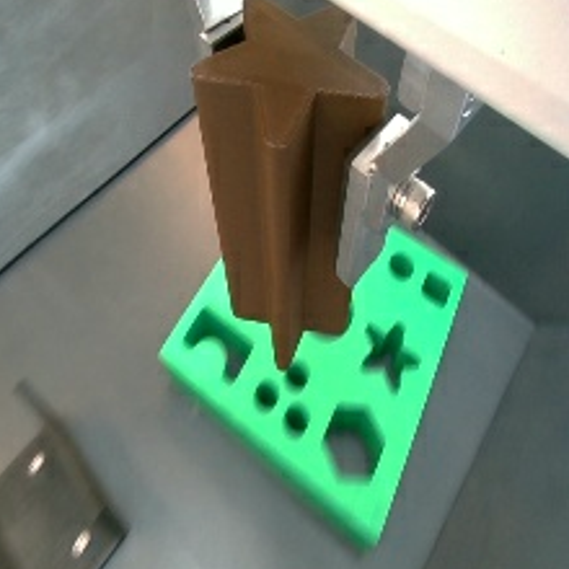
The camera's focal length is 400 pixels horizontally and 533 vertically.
[INFO] more distant: the spot at x=497, y=497 or the spot at x=252, y=58: The spot at x=497, y=497.
[INFO] more remote of the spot at x=182, y=1 and the spot at x=125, y=503: The spot at x=182, y=1.
[INFO] the spot at x=252, y=58 ↔ the spot at x=182, y=1 distance: 55.7 centimeters.
[INFO] the spot at x=557, y=443 z-depth: 35.9 centimeters.
[INFO] range the spot at x=477, y=518 to the spot at x=557, y=443: 8.6 centimeters.
[INFO] the spot at x=479, y=567 depth (from camera): 33.3 centimeters.
[INFO] distance from the spot at x=497, y=497 to the spot at x=125, y=503: 33.8 centimeters.
[INFO] the spot at x=477, y=518 z distance from camera: 35.9 centimeters.
